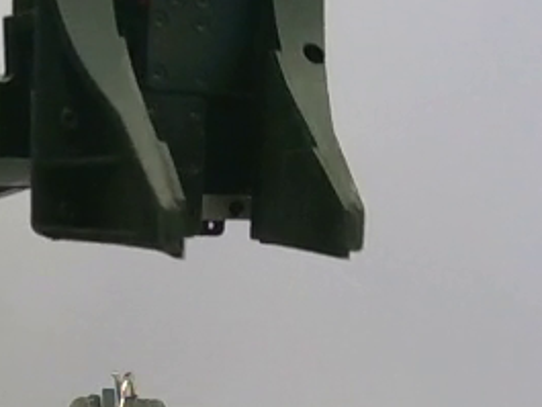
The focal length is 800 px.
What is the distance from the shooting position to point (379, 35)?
0.90 meters

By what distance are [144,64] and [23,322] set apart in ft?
1.84

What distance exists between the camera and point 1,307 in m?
0.77

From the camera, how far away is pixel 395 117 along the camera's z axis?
2.979 feet

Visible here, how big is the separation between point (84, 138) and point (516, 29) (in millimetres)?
788

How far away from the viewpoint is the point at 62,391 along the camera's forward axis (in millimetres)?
796

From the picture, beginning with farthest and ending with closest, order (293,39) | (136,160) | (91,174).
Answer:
(293,39) > (91,174) > (136,160)

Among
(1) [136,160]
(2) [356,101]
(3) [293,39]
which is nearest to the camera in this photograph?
(1) [136,160]

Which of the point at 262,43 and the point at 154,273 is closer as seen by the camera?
the point at 262,43

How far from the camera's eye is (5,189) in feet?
1.36

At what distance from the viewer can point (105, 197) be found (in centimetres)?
23.8

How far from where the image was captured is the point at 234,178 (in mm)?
292

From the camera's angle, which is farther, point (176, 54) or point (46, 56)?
point (176, 54)

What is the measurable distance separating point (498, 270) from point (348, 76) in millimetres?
288

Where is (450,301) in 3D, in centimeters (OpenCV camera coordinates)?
(20.3, 11.4, 94.5)

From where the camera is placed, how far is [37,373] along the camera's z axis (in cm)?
78.1

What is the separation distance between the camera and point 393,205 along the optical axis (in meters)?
0.92

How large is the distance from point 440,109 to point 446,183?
0.08 m

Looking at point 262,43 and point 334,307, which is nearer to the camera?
point 262,43

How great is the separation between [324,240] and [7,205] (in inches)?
23.59

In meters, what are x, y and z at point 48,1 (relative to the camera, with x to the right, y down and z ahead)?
(-0.069, -0.063, 0.252)

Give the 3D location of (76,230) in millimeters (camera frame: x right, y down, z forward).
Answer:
(-63, 8, 254)

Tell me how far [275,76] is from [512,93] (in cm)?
74.4
